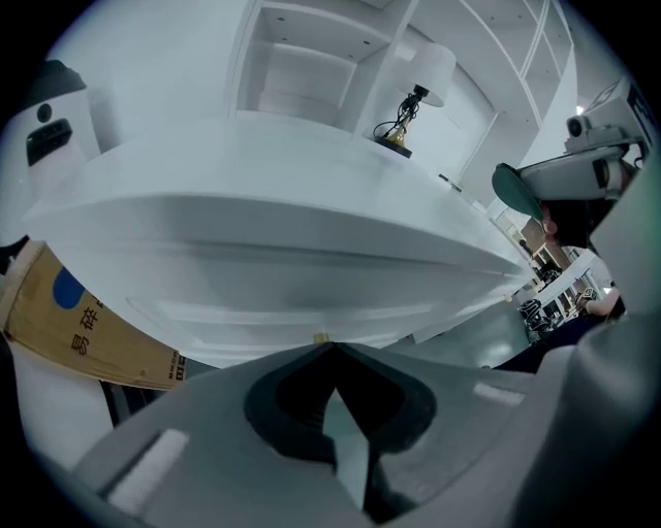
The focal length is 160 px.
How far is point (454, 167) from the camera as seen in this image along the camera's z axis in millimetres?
582

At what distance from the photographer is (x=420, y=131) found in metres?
0.454

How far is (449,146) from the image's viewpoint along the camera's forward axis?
502 mm

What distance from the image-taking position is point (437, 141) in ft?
1.597

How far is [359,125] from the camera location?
26.8 cm

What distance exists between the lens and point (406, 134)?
1.516 feet

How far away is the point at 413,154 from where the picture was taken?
1.695 feet

